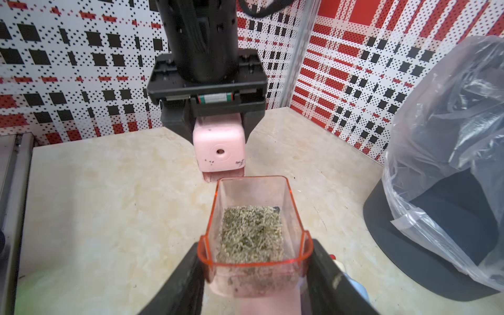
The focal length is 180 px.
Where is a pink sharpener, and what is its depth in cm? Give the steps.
Pixel: (218, 134)
Edges: (194, 150), (245, 144)
Size in pixels = √((245 − 194)² + (150 − 144)²) = 51 px
Physical size ≈ 5.2 cm
Depth = focal length × physical size / size in pixels = 180 × 5.2 / 51 = 18.4 cm
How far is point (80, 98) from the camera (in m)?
0.360
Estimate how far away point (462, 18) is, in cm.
38.7
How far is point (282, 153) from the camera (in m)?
0.473
